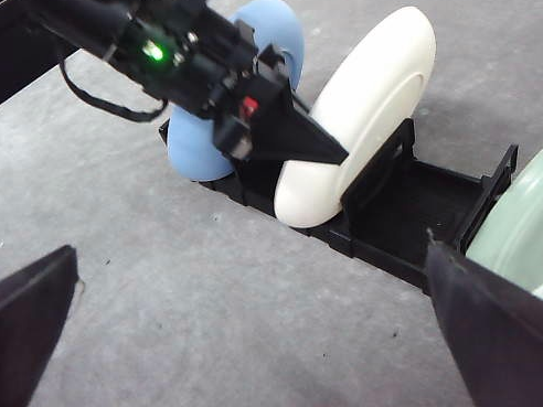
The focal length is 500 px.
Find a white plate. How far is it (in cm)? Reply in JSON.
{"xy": [364, 108], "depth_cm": 33.8}
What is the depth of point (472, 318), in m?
0.096
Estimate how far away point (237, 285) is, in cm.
45.5
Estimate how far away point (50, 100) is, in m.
0.823
